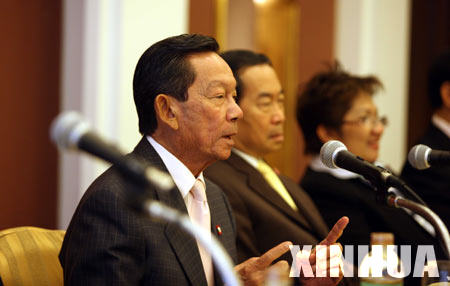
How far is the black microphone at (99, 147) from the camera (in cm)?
312.5
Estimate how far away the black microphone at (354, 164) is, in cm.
352.7
